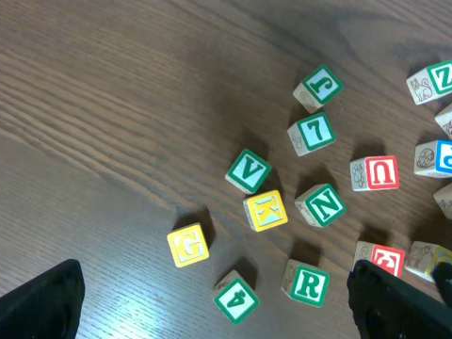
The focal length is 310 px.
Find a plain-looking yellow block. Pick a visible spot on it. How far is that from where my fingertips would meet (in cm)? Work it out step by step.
Where the fingertips would meet: at (210, 278), depth ≈ 9.5 cm
Plain-looking yellow block: at (187, 244), depth ≈ 26.4 cm
Forward = object depth - fingertip depth = 26.4 - 9.5 = 16.9 cm
Right of the fingertips ≈ -2.2 cm
Down from the fingertips ≈ 3.1 cm
Total distance = √(forward² + right² + down²) = √(16.9² + (-2.2)² + 3.1²) = 17.3 cm
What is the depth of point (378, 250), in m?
0.27
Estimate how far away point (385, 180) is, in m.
0.28
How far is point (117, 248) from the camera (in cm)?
29.1
